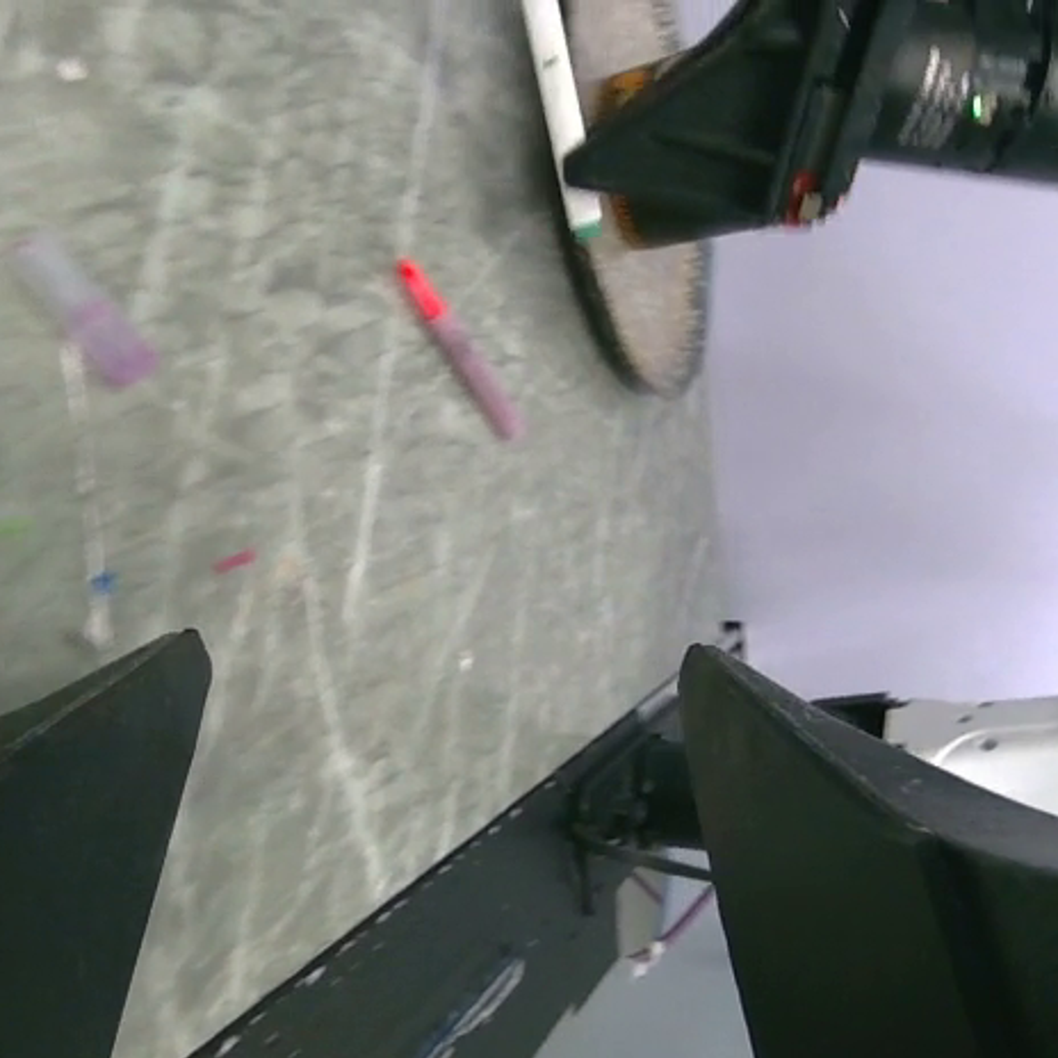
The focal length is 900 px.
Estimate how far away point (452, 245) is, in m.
0.373
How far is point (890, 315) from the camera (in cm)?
70.2
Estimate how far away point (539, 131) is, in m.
0.454
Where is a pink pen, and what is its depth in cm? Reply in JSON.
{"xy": [475, 375], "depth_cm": 37.2}
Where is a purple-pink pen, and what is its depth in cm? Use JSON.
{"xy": [96, 324], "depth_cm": 21.9}
